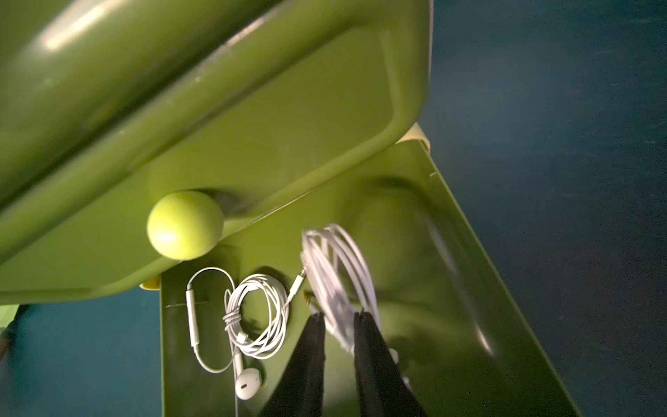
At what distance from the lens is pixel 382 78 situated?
6.8 cm

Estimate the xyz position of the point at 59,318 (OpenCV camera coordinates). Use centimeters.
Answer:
(-32.3, 13.3, 27.6)

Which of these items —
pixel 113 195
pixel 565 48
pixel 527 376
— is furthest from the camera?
pixel 565 48

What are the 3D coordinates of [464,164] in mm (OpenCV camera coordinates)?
(96, -23, 170)

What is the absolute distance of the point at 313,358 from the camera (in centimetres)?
7.1

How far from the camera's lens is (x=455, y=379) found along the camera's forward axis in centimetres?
12.9

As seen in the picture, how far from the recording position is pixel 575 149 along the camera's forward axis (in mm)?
149

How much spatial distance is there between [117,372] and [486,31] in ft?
1.443

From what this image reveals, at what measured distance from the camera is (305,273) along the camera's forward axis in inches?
6.69

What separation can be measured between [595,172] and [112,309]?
431 millimetres

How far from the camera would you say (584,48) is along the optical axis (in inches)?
6.51

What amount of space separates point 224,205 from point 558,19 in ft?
0.874

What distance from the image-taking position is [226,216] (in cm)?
9.6

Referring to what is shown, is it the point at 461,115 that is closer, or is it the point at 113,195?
the point at 113,195

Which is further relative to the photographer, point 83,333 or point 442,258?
point 83,333

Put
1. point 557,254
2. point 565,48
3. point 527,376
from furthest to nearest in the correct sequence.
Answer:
point 565,48, point 557,254, point 527,376

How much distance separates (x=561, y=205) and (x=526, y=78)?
92 millimetres

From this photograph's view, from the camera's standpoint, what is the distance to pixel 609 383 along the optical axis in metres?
0.114

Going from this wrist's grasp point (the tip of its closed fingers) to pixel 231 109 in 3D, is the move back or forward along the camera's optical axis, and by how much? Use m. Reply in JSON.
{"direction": "back", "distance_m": 0.035}

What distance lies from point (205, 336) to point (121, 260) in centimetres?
8.7

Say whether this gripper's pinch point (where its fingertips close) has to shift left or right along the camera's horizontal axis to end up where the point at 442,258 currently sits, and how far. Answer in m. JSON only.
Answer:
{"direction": "right", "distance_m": 0.069}

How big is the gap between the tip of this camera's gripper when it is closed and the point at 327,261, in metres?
0.026

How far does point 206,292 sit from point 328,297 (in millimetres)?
121

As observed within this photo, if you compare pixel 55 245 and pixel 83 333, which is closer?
pixel 55 245

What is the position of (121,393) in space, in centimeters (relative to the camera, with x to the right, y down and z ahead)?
(-19.2, 16.6, 21.2)

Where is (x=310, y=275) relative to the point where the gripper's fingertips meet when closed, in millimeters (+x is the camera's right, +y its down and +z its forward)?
(-11, -18, 10)

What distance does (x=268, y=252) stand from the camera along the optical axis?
0.190 metres
